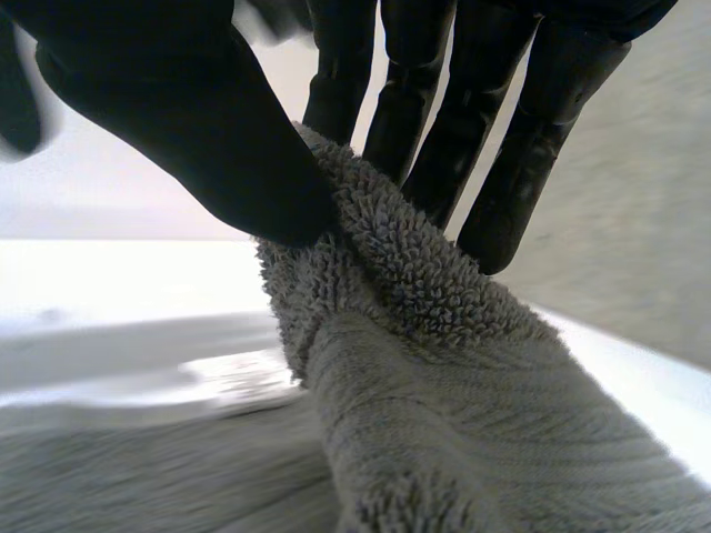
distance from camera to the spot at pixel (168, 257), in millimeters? It's 551 mm away.
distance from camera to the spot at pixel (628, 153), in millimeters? It's 548 mm away.
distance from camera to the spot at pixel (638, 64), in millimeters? It's 537 mm away.
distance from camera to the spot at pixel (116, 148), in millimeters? It's 554 mm away.
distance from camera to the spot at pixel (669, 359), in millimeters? It's 511 mm away.
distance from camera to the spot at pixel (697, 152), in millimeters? It's 498 mm away.
